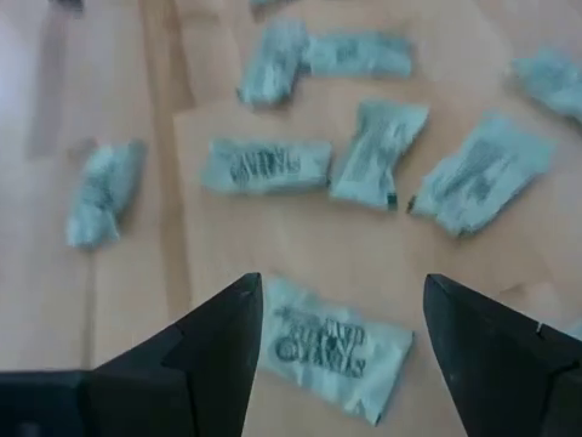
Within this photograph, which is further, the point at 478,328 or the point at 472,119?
the point at 472,119

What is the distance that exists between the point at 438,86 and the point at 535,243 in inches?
3.53

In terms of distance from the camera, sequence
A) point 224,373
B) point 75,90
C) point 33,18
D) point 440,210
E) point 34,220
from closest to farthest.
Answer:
point 224,373 → point 440,210 → point 34,220 → point 75,90 → point 33,18

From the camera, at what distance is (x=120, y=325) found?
16.2 cm

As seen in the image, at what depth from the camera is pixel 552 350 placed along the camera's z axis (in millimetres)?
62

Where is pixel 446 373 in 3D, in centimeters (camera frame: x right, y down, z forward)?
(3.7, 3.6, 9.0)

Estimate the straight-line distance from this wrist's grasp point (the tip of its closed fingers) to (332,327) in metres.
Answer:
0.037

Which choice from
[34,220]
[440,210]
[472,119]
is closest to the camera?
[440,210]

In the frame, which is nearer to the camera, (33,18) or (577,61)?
(577,61)

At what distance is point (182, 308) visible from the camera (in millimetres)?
160

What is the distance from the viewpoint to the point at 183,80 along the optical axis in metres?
0.230

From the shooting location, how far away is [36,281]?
0.181 m

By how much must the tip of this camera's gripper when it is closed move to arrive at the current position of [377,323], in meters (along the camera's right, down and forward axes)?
(0.016, 0.018, 0.031)

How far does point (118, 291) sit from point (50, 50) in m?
0.200

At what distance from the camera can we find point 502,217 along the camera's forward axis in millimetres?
151

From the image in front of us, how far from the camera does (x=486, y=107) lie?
17.8cm

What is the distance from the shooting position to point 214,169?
185mm

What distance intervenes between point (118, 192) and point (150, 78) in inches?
3.28

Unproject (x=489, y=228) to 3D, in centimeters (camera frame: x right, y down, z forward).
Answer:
(7.8, 0.4, 15.0)

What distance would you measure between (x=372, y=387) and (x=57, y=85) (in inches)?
9.98

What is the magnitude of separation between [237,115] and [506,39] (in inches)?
5.67

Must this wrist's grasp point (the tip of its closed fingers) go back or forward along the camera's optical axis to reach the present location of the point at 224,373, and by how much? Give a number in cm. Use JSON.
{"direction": "back", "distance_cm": 3.6}

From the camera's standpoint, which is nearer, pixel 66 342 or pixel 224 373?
pixel 224 373

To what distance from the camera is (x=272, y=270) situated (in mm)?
160

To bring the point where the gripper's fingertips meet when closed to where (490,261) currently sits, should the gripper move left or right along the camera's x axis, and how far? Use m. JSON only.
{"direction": "right", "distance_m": 0.060}

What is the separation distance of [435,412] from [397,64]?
16.0 centimetres

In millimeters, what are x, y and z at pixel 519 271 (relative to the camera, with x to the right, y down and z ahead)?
(84, 19, 140)
